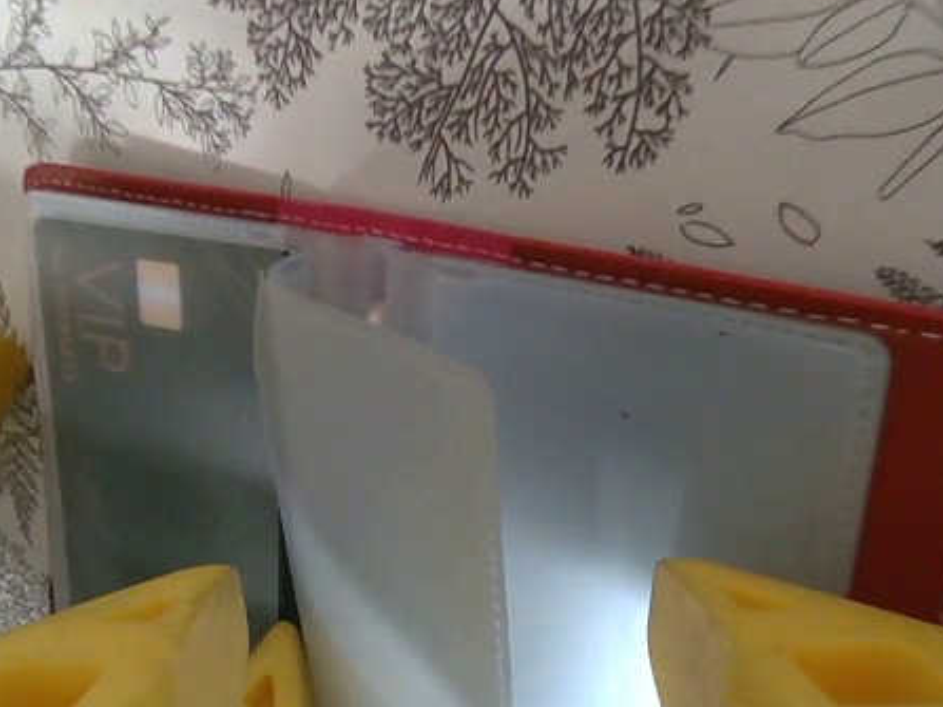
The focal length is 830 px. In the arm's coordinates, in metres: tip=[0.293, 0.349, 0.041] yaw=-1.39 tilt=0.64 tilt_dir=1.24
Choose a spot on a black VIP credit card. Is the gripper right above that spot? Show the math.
Black VIP credit card: pixel (144, 309)
Spot straight below the gripper: (483, 572)
Error right in the picture: about -0.067 m
Error up in the picture: about 0.027 m
Picture right, in the arm's axes = (cos(yaw), sin(yaw)) = (cos(-1.39), sin(-1.39)) = (0.180, -0.984)
Picture up, in the arm's axes = (-sin(yaw), cos(yaw)) = (0.984, 0.180)
Move = error right * picture right + error up * picture up = -0.067 * (0.180, -0.984) + 0.027 * (0.984, 0.180) = (0.015, 0.071) m
New position = tip + move = (0.293, 0.349) + (0.015, 0.071) = (0.308, 0.420) m
Distance to move = sqrt(0.015^2 + 0.071^2) = 0.073 m
Lined up (within 0.02 m)? 0.073 >= 0.02, so no
